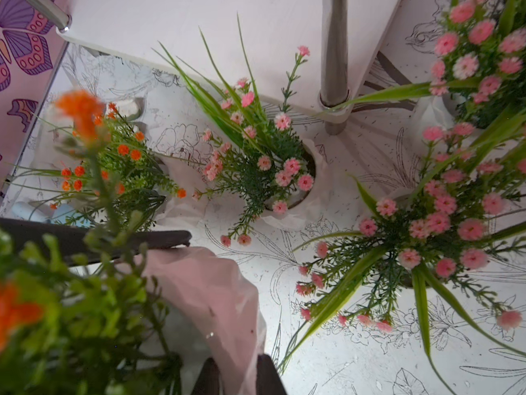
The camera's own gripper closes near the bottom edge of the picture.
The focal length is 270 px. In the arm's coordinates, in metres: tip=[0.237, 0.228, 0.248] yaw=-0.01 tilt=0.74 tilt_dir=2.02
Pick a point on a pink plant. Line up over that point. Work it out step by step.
Pink plant: at (471, 229)
Going straight down, the gripper lands at: (238, 373)
Gap right in the image ≈ 0.097 m
Gap up in the image ≈ 0.054 m
Image right, in the arm's axes = (cos(yaw), sin(yaw)) = (cos(-0.01), sin(-0.01)) = (1.000, -0.010)
Image up, in the arm's axes = (-sin(yaw), cos(yaw)) = (0.010, 1.000)
Move = gap right × image right + gap up × image up = 0.097 × (1.000, -0.010) + 0.054 × (0.010, 1.000) = (0.098, 0.053) m
New position = tip + move = (0.237, 0.228) + (0.098, 0.053) = (0.335, 0.281) m
Distance to move = √(0.098² + 0.053²) = 0.111 m
Lined up to begin with (within 0.02 m)? 0.111 ≥ 0.02, so no
